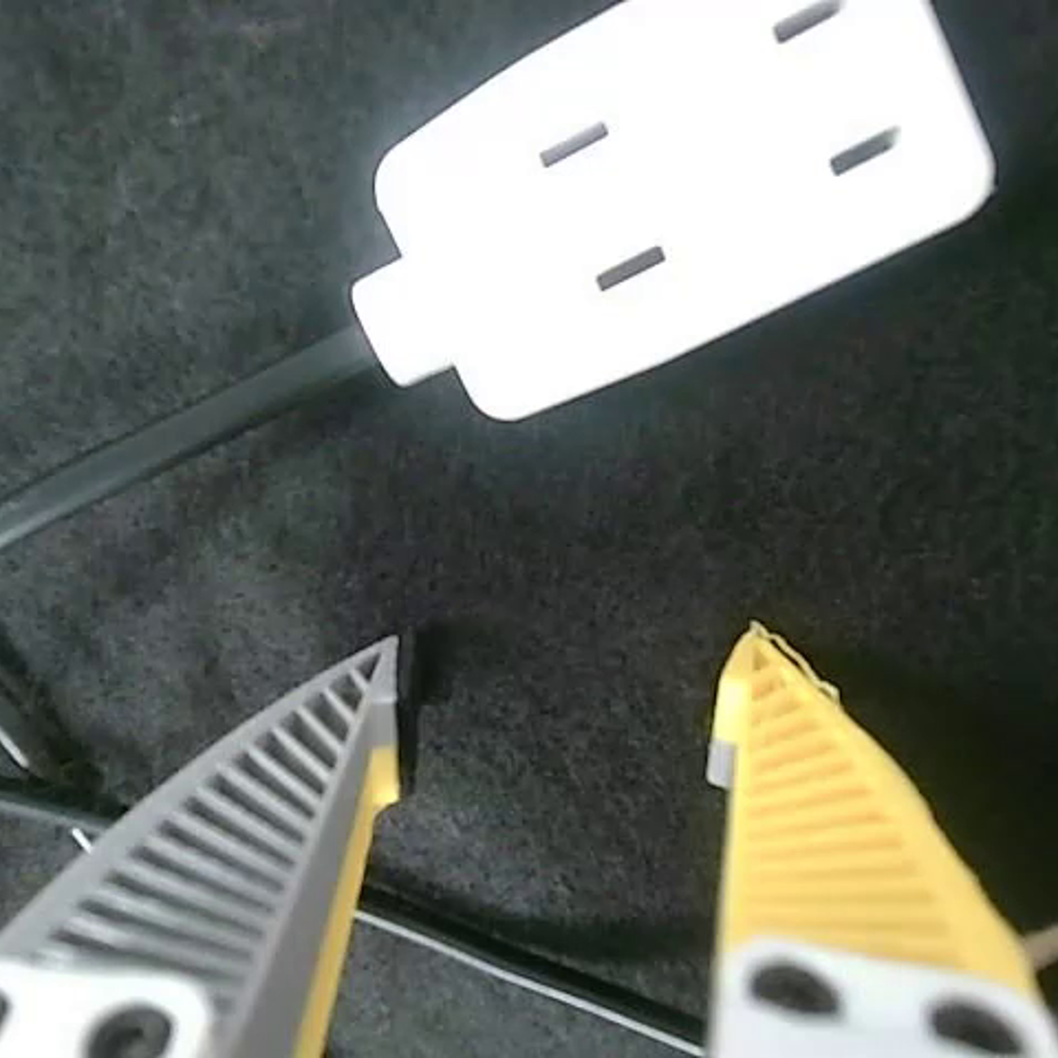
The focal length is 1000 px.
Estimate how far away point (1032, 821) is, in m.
0.120
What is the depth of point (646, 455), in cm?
11.7
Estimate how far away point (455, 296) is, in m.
0.097
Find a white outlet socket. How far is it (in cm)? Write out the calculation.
Location: (677, 190)
Opposite edges: (360, 316), (944, 41)
Span in the image = √((944 - 360)² + (316 - 41)²) = 646 px
Physical span ≈ 5.7 cm
Distance = focal length × physical span / span in the image = 1000 × 5.7 / 646 = 8.8 cm
